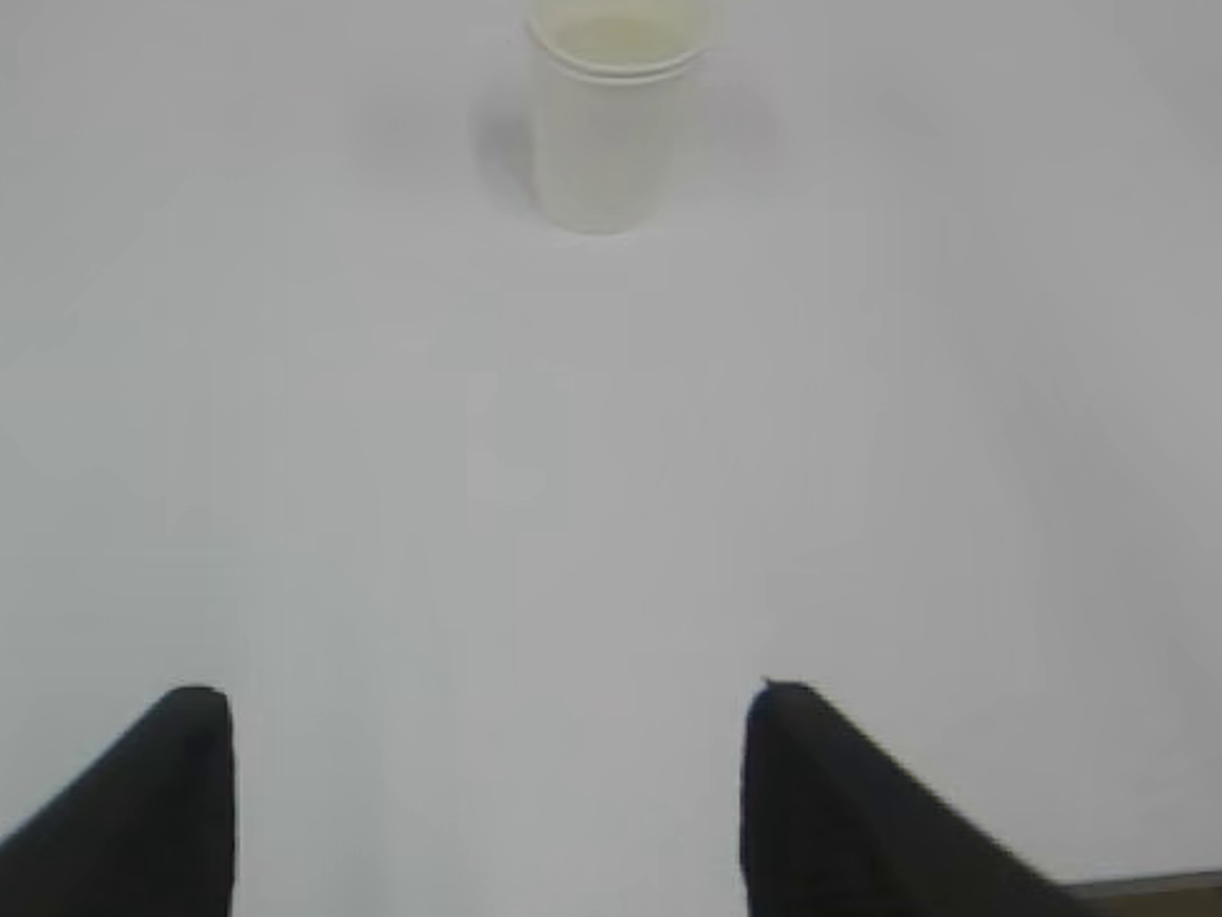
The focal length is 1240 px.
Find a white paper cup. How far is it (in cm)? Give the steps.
Pixel: (614, 23)
Opposite edges: (533, 94), (685, 94)
Apparent size = 685 - 533 = 152 px
Physical size ≈ 5.5 cm
Distance from the camera = focal length * physical size / apparent size = 1240 * 5.5 / 152 = 44.9 cm
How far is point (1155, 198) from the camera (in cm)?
51.5
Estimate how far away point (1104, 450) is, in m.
0.432
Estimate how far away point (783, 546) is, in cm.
40.5
